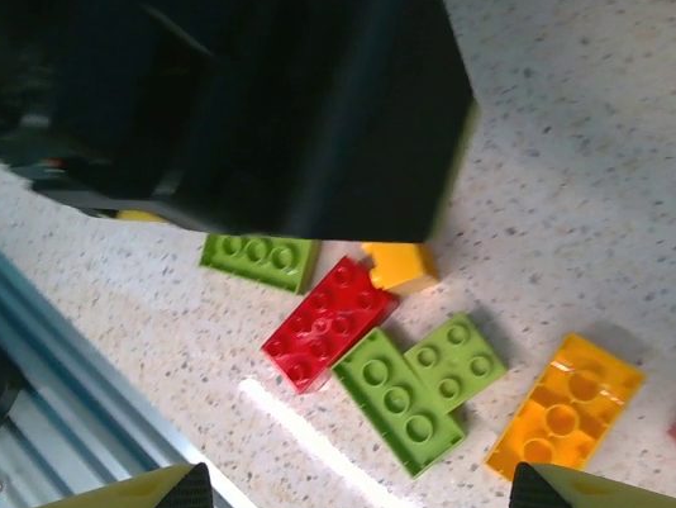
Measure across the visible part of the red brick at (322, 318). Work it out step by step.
Physical span ≈ 3.2 cm
Endpoints: (304, 301), (351, 347)
Span in pixels = √((351 − 304)² + (347 − 301)²) = 66 px
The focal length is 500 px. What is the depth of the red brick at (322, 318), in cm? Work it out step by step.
Depth = focal length × physical span / span in pixels = 500 × 3.2 / 66 = 24.2 cm
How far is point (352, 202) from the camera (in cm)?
8.9
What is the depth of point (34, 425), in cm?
32.8
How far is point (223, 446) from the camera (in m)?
0.271
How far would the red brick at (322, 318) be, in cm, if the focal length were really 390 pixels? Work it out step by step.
Depth = focal length × physical span / span in pixels = 390 × 3.2 / 66 = 18.9 cm
